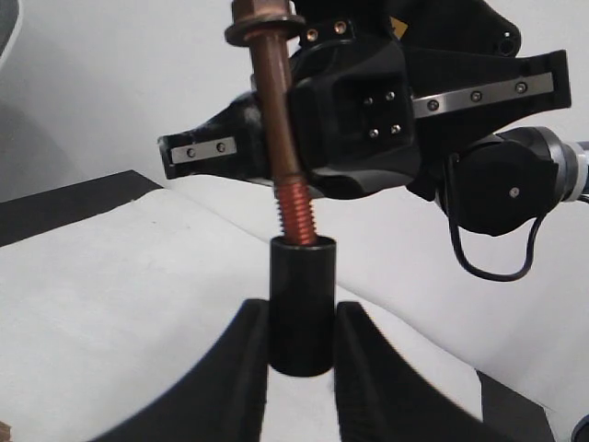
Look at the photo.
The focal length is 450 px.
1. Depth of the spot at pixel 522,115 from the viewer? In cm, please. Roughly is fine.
I'd say 17 cm.
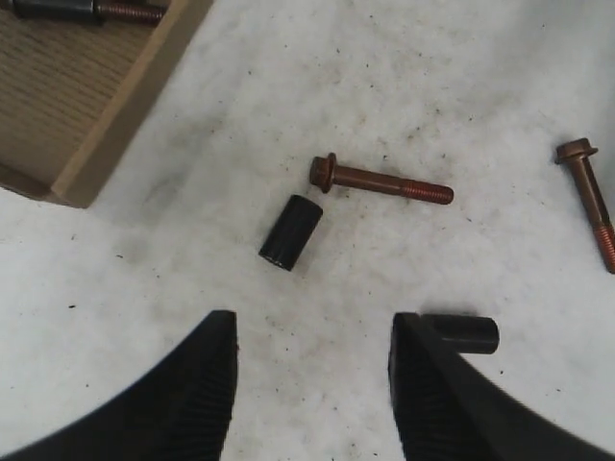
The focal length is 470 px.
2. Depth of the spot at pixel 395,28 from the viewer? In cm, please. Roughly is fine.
I'd say 25 cm.
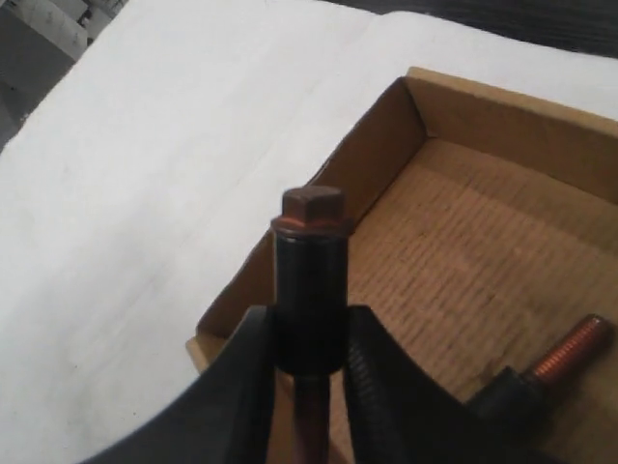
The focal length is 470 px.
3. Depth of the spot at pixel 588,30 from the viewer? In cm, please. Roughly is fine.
I'd say 21 cm.
